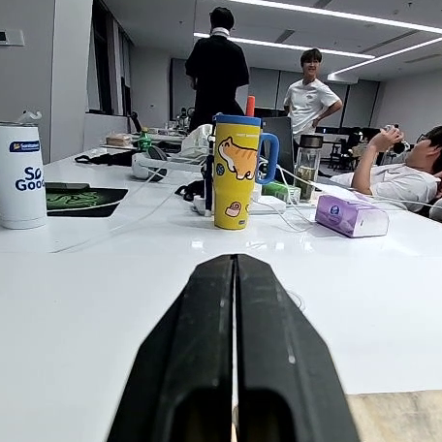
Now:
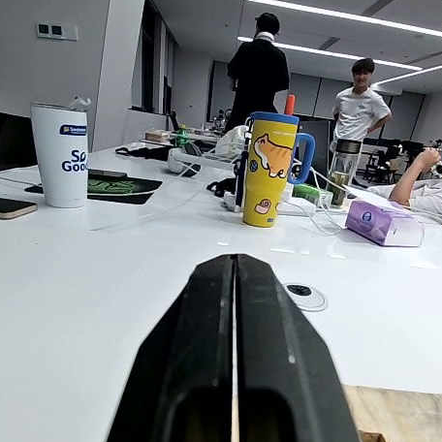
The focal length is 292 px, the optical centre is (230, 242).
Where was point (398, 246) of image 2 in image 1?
[366, 236]
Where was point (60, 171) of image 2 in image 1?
[14, 190]
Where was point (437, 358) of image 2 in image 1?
[412, 349]
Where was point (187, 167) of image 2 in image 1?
[153, 172]
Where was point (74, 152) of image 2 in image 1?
[27, 170]
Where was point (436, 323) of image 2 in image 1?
[408, 312]
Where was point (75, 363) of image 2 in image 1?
[45, 408]
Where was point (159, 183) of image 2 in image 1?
[125, 192]
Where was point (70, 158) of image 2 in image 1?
[23, 176]
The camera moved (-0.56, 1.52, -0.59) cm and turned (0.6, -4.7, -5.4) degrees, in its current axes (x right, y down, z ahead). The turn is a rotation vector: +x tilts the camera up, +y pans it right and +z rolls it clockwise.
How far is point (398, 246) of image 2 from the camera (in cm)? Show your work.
Match in image 1: (366, 236)
Lens distortion: small
With the camera's turn undone = (366, 236) rotated by (-0.6, 4.7, 5.4) degrees = (396, 253)
Disparity in y = 253 − 246 = 7 px, too small to triangulate
Depth by eye ≈ 58.1 cm
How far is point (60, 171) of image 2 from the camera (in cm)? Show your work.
Match in image 1: (14, 190)
Lens distortion: small
With the camera's turn undone = (14, 190) rotated by (-0.6, 4.7, 5.4) degrees = (55, 178)
Disparity in y = 178 − 171 = 7 px, too small to triangulate
Depth by eye ≈ 50.8 cm
